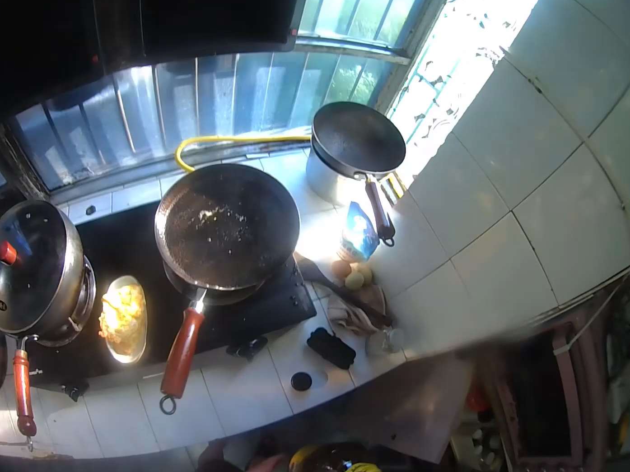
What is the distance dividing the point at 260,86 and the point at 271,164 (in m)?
0.23

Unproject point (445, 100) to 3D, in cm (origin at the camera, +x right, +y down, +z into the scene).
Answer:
(36.1, -37.0, 63.8)

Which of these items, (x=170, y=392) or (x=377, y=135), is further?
(x=377, y=135)

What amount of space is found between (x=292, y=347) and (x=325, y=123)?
557 millimetres

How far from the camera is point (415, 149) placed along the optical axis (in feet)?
2.61

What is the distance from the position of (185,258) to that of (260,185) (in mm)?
229

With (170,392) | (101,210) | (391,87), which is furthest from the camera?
(391,87)

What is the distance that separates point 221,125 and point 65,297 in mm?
590

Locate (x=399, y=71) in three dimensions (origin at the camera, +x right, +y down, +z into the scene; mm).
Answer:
(270, -510, 731)

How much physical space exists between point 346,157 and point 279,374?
1.779 ft

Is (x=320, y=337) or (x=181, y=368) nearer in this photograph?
(x=181, y=368)

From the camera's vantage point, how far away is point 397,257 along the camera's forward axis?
1.867ft

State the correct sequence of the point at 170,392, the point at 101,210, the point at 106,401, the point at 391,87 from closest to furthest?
the point at 170,392, the point at 106,401, the point at 101,210, the point at 391,87

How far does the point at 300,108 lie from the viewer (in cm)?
81.6

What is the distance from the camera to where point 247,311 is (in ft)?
1.83

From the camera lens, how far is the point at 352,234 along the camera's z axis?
0.62m

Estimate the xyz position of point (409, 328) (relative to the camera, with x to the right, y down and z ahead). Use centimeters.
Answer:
(21.6, 20.4, 57.5)

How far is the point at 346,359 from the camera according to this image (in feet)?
1.83

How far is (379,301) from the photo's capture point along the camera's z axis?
63.8cm

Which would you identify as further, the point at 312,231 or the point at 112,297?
the point at 312,231

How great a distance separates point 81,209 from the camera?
0.57 meters

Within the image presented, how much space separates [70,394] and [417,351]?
761mm

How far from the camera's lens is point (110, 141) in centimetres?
56.1
